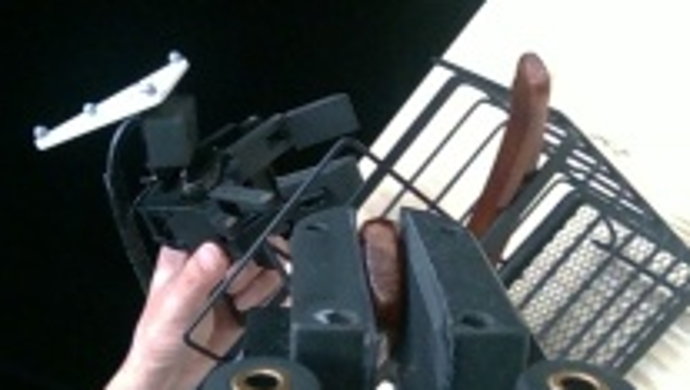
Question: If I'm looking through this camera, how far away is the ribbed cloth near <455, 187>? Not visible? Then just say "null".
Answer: null

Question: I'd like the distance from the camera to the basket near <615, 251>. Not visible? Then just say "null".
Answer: around 34.9 centimetres

